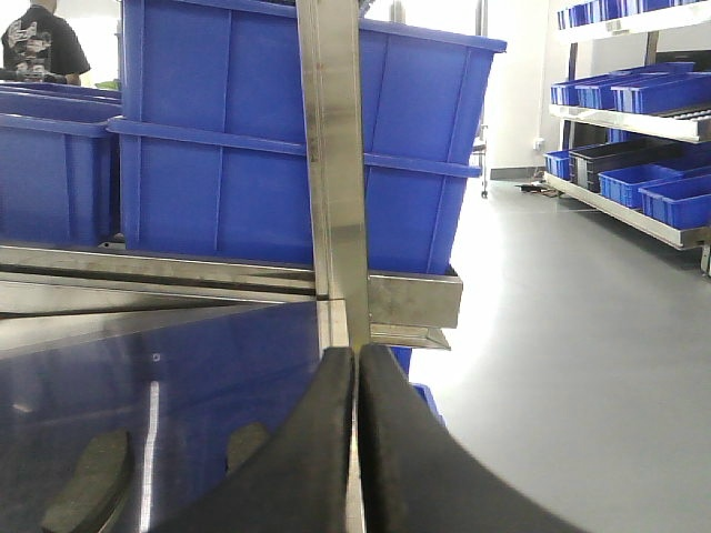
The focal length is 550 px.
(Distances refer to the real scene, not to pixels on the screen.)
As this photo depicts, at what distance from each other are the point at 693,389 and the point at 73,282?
215.5cm

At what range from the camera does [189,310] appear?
65.6 centimetres

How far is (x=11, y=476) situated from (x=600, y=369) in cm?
216.8

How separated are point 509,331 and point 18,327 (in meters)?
2.140

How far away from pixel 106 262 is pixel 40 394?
0.240 m

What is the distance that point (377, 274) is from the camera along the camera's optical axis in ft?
2.442

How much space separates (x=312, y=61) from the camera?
605 mm

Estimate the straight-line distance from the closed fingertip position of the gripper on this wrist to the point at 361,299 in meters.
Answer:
0.563

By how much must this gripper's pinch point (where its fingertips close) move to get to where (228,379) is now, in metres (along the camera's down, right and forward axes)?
(0.088, -0.116, 0.381)

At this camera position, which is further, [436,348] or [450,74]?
[436,348]

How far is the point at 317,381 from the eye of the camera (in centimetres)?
9.7

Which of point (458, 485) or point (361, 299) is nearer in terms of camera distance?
point (458, 485)

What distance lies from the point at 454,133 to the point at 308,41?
0.238 m

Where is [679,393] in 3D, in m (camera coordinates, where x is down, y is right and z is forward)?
(0.526, 1.180, 2.034)

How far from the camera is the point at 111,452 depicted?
0.389 m

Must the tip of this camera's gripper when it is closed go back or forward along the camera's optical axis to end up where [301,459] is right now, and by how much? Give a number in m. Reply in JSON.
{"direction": "back", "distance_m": 0.046}

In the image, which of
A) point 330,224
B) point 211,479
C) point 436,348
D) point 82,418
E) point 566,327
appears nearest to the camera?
point 211,479

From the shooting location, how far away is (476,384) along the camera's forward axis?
204.3 centimetres

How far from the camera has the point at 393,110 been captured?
0.717m

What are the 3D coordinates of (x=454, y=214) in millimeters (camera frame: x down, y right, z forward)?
(-48, 135, 756)

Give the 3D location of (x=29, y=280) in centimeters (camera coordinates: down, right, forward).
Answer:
(3.6, -39.2, 66.4)

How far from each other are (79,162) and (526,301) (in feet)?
7.918

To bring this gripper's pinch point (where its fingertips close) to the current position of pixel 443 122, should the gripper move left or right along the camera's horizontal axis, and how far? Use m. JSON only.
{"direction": "right", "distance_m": 0.115}

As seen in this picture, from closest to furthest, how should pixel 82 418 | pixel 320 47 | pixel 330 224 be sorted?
pixel 82 418
pixel 320 47
pixel 330 224

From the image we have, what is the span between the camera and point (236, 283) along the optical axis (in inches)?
28.19

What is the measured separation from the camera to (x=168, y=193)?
0.724m

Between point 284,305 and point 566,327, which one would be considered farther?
point 566,327
